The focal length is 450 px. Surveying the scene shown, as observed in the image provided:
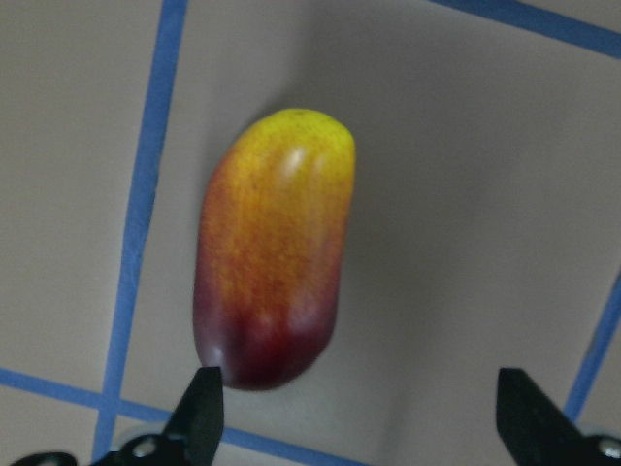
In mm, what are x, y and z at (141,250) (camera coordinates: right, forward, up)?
(-90, 231, -10)

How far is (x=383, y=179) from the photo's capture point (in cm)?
21.8

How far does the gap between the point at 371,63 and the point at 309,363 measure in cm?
14.0

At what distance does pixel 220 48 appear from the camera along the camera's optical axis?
0.205 metres

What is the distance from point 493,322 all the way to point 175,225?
170mm

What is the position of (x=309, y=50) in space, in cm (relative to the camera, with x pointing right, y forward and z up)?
(-0.4, 20.5, 8.2)

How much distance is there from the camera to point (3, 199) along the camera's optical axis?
22.6cm

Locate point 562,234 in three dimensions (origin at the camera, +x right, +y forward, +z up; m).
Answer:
(0.120, 0.223, -0.001)

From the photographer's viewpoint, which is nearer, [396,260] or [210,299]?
[210,299]

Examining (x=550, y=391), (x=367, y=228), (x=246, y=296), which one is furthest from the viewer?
(x=550, y=391)

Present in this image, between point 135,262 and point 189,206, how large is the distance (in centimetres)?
4.3

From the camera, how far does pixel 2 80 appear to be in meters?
0.211

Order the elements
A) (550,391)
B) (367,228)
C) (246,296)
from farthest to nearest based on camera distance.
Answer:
(550,391) → (367,228) → (246,296)

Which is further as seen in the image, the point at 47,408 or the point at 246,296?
the point at 47,408

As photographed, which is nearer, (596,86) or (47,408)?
(596,86)

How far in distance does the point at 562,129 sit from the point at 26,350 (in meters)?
0.298

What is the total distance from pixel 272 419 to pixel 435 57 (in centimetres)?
20.6

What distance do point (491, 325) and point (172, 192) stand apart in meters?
0.176

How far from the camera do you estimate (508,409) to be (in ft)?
0.419

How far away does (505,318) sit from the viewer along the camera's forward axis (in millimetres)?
235

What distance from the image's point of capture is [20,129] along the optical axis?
217mm

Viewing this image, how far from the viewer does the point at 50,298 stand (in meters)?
0.239

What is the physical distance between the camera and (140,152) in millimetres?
218
